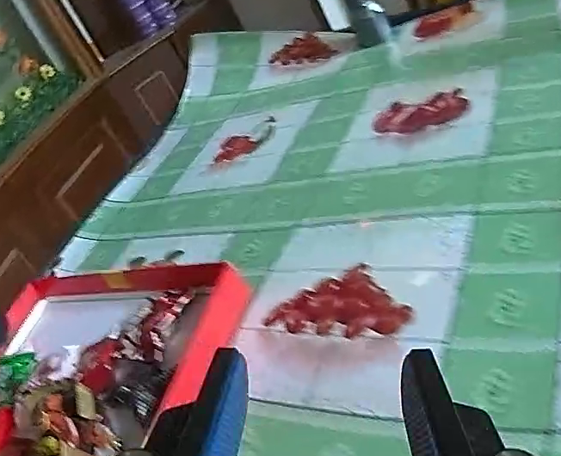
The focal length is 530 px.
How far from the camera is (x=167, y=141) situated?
0.665m

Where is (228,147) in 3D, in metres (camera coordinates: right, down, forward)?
(-0.056, -0.086, 0.564)

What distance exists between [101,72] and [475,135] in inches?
52.57

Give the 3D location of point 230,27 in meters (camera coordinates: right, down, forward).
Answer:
(-0.184, -0.697, 1.763)

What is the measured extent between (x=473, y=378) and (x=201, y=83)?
57.8 centimetres

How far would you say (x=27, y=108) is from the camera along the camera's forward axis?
129.5 cm

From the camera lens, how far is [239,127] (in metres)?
0.592

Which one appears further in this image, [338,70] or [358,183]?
[338,70]

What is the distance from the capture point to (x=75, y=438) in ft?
0.884

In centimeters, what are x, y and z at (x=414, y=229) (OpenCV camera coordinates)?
(8.5, 0.1, 33.0)

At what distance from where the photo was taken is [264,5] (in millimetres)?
1735

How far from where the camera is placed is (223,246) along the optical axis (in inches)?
16.48

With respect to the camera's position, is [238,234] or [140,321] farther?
[238,234]

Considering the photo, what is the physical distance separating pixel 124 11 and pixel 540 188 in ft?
5.100

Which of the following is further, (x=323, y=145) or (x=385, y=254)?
(x=323, y=145)

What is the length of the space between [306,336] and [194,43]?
52.0 centimetres

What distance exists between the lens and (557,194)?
0.290 meters

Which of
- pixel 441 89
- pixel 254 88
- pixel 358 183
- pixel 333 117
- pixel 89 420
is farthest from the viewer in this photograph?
pixel 254 88

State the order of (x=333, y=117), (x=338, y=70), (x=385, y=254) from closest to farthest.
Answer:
(x=385, y=254) → (x=333, y=117) → (x=338, y=70)

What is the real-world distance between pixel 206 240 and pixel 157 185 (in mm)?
165

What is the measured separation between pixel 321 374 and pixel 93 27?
5.369 feet

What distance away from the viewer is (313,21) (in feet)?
5.594

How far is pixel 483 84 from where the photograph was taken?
42.4 centimetres
